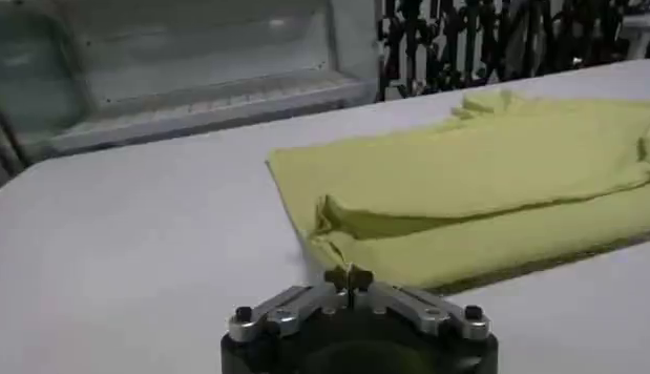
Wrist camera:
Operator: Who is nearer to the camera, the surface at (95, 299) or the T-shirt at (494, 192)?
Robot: The surface at (95, 299)
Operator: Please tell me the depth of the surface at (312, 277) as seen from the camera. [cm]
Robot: Around 24.9 centimetres
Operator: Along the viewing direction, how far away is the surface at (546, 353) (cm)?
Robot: Around 17.7 centimetres
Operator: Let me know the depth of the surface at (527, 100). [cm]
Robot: Around 53.9 centimetres
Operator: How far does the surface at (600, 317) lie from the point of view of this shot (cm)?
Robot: Around 19.1 centimetres
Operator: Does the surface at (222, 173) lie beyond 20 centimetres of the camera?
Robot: Yep
